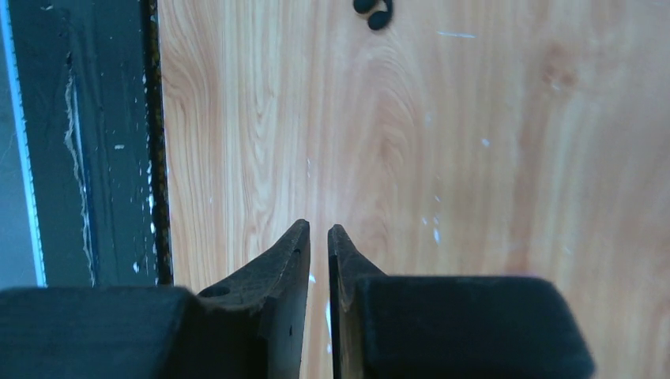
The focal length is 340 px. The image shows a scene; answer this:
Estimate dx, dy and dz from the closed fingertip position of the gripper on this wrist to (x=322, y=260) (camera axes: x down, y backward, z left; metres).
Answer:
(0.037, -0.107, 0.001)

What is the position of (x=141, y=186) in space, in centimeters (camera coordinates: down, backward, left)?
(-0.1, -27.7, 15.6)

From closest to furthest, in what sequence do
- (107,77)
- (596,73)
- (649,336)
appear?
(596,73) < (649,336) < (107,77)

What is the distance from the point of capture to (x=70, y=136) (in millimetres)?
275

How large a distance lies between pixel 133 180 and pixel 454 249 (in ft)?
0.842

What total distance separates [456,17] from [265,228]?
0.194m

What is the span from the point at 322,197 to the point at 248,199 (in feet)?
0.192

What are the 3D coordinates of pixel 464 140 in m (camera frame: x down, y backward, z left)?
(-0.030, -0.221, -0.087)

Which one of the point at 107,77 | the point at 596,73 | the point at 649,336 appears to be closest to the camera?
the point at 596,73

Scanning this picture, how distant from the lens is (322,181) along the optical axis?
0.804 ft

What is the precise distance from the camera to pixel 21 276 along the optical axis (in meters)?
0.318

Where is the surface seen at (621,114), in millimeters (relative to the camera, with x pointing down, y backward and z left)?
(-44, -200, -173)

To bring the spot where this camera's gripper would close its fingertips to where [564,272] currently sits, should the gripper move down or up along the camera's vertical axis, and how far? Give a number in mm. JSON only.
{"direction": "down", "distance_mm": 39}

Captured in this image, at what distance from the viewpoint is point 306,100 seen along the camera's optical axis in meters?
0.237

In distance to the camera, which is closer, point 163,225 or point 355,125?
point 355,125

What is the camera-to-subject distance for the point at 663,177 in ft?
0.662

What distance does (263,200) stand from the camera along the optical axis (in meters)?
0.257

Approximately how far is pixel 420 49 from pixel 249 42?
118 millimetres

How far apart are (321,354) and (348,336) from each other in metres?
0.249

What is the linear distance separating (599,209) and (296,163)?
0.656ft

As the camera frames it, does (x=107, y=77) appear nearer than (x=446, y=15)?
No

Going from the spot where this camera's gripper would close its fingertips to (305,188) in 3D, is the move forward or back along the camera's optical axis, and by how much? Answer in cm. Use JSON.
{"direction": "forward", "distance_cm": 9.9}

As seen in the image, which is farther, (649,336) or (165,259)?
(165,259)

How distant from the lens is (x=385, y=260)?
0.807 feet

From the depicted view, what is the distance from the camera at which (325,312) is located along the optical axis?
0.263 m

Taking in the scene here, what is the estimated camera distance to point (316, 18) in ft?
0.741

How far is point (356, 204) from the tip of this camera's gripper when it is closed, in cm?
9.7
